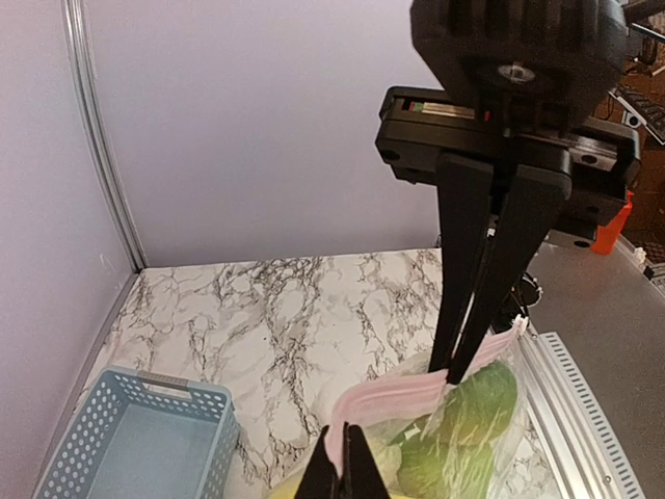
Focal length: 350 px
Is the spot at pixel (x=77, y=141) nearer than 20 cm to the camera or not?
Nope.

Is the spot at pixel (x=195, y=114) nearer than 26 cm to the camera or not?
Nope.

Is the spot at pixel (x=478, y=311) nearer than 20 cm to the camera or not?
Yep.

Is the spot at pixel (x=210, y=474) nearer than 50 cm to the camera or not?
Yep.

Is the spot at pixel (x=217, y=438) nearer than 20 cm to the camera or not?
Nope.

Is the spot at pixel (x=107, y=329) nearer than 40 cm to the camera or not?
Nope.

